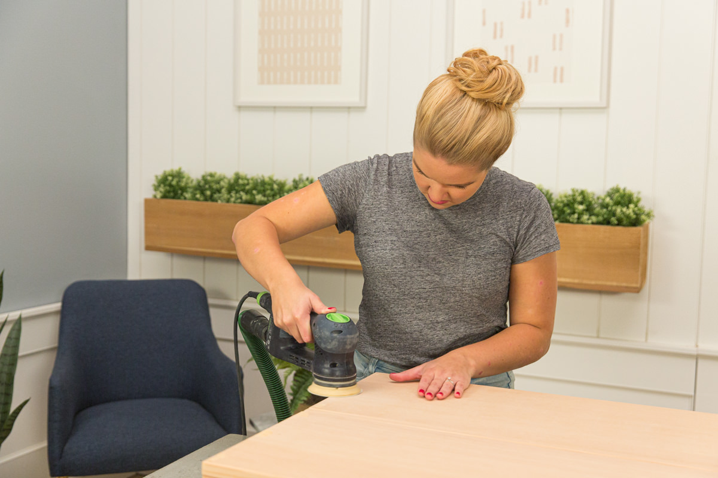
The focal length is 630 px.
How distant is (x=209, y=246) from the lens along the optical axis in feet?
8.28

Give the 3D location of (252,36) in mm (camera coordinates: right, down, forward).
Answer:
(-433, -821, 2559)

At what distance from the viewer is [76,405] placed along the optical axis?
7.04 feet

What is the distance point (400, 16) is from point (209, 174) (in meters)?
0.98

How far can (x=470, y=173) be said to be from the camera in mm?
1142

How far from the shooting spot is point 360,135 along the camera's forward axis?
2.46 metres

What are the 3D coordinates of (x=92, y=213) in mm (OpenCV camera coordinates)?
(-1113, -106, 2635)

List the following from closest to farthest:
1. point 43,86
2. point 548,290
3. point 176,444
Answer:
point 548,290
point 176,444
point 43,86

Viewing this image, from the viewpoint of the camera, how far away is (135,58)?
2762 mm

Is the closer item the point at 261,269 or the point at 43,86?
the point at 261,269

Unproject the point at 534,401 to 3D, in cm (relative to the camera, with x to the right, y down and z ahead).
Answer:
(30, 28, 109)

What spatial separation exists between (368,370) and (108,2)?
210cm

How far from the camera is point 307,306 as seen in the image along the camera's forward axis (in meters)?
1.06

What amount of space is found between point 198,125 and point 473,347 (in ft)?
6.05

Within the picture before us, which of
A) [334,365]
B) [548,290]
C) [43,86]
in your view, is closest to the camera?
[334,365]

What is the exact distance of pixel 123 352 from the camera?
2359mm

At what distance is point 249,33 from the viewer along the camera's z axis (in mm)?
2561

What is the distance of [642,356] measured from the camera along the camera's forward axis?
2.15 m

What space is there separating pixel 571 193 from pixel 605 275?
0.97ft

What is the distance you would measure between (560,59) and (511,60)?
0.54 ft

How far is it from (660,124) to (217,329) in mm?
1910

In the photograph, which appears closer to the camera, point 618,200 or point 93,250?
point 618,200

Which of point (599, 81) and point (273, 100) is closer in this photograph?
point (599, 81)
